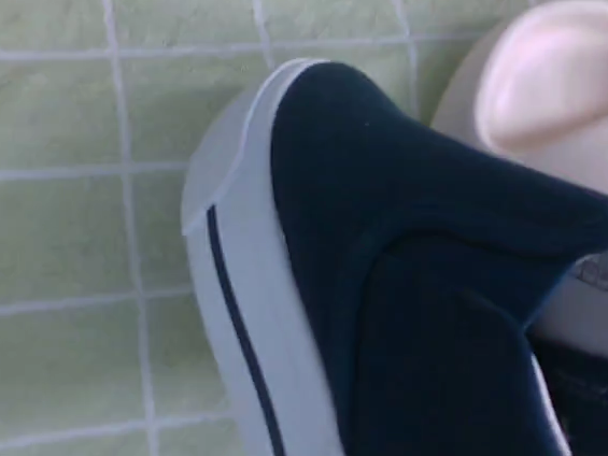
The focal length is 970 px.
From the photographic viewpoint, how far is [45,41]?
0.296 metres

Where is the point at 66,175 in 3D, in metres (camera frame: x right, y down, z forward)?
(-0.071, -0.016, 0.289)

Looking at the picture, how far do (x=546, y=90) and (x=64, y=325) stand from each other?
0.539 ft

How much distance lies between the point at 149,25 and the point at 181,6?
0.012m

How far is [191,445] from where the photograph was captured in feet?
0.934

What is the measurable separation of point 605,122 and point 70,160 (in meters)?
0.157

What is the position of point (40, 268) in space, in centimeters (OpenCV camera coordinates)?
(-7.8, 1.2, 28.2)

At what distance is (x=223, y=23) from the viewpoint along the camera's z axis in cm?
31.4

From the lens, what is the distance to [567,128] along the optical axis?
1.012 ft

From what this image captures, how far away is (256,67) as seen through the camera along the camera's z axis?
12.32 inches

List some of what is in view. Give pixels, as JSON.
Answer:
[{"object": "shoe", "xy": [421, 322]}]

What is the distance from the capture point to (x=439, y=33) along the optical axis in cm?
33.5

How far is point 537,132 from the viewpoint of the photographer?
0.995 feet

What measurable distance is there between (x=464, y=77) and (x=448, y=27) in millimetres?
33

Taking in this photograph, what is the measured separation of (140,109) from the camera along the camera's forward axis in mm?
300
